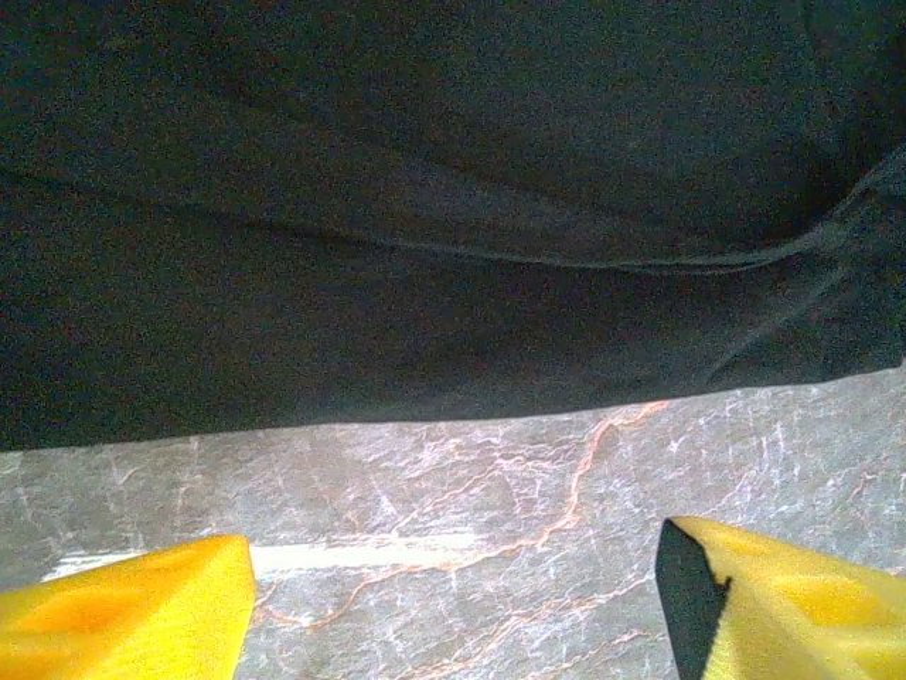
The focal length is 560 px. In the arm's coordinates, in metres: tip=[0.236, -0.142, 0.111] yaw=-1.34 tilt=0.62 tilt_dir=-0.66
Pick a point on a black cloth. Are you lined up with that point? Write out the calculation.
Black cloth: at (285, 213)
Spot straight below the gripper: (307, 431)
Error right in the image: about -0.004 m
Error up in the image: about 0.069 m
Image right, in the arm's axes = (cos(yaw), sin(yaw)) = (cos(-1.34), sin(-1.34)) = (0.229, -0.973)
Image up, in the arm's axes = (-sin(yaw), cos(yaw)) = (0.973, 0.229)
Move = error right * image right + error up * image up = -0.004 * (0.229, -0.973) + 0.069 * (0.973, 0.229) = (0.066, 0.020) m
Goal = tip + move = (0.236, -0.142) + (0.066, 0.020) = (0.302, -0.122) m
Distance to move = sqrt(0.066^2 + 0.020^2) = 0.069 m
Lined up (within 0.02 m)? 0.069 >= 0.02, so no
